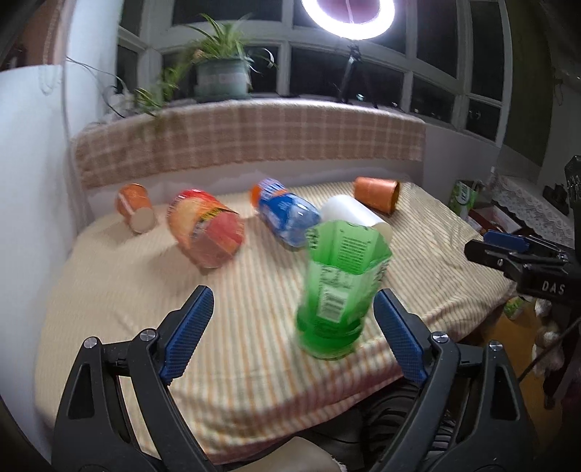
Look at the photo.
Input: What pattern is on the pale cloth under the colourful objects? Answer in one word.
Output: Striped
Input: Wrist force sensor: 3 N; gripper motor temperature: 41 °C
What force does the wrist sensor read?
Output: 3 N
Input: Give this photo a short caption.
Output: Colourful objects on a cloth-covered surface
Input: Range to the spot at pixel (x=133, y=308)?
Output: 21 centimeters
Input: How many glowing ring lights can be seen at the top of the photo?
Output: There is one glowing ring light.
